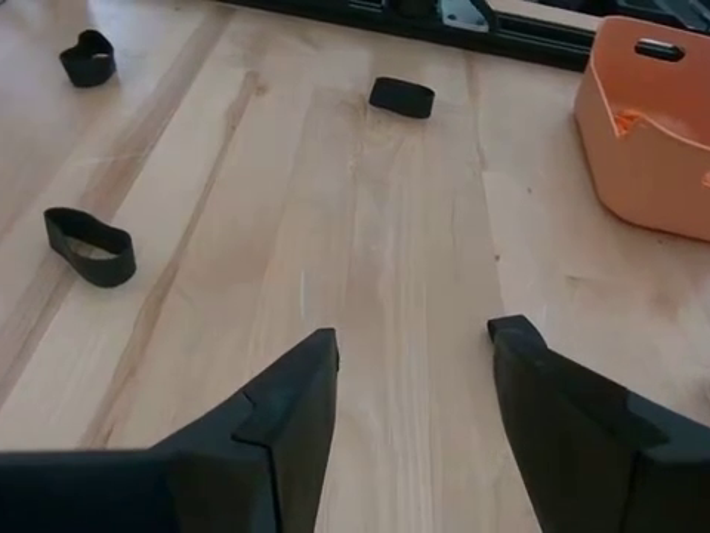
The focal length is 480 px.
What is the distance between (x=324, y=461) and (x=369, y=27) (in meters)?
0.498

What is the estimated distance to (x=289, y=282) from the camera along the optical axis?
0.893 ft

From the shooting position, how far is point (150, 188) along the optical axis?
304 millimetres

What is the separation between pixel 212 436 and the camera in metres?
0.061

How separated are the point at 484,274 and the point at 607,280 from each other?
0.087 meters

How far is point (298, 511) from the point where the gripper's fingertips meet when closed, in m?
0.045

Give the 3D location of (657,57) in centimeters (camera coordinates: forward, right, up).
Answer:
(43.1, 27.9, 19.3)

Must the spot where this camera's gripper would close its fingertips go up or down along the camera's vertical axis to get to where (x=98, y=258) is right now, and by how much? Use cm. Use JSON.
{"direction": "up", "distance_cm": 2.3}

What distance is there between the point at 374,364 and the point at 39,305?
0.168m

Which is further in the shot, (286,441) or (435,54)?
(435,54)

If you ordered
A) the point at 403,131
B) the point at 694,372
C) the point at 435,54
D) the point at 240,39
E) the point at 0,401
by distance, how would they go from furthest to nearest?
the point at 435,54
the point at 240,39
the point at 403,131
the point at 694,372
the point at 0,401

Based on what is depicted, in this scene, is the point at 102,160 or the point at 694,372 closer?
the point at 694,372

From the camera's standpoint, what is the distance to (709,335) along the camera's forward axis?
29.1 centimetres

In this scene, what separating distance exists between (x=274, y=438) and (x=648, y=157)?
0.330m

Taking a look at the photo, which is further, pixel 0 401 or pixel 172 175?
pixel 172 175

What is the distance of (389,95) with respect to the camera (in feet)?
1.311

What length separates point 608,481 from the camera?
63 millimetres

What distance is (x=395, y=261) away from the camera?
29.4 cm

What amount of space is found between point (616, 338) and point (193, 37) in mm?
421

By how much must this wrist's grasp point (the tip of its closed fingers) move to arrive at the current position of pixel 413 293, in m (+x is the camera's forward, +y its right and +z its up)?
(0.171, 0.019, 0.003)

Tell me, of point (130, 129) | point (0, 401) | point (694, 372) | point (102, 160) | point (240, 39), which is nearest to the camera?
point (0, 401)

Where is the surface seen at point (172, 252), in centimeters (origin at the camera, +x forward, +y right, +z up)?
(27.4, -10.2, 0.8)

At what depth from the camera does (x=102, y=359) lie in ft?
0.745

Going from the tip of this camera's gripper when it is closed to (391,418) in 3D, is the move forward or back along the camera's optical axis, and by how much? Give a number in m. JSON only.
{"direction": "forward", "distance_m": 0.119}

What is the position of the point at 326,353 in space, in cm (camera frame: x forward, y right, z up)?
(9.2, -0.5, -1.6)

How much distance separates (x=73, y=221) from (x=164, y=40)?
0.814ft

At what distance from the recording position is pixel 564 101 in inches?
18.40
